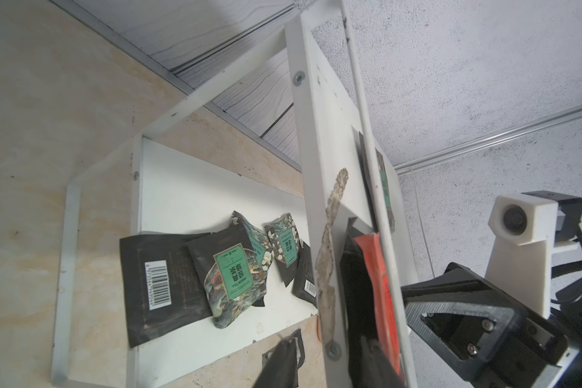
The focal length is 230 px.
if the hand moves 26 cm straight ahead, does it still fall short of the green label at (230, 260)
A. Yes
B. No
B.

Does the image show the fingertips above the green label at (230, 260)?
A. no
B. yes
A.

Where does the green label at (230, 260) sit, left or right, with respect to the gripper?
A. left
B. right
A.

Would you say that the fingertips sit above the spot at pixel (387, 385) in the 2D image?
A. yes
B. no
A.

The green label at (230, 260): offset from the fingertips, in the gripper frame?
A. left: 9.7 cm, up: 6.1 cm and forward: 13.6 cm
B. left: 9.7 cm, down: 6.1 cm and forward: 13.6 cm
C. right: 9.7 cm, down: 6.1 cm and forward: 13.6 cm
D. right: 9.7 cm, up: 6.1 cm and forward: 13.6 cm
B.

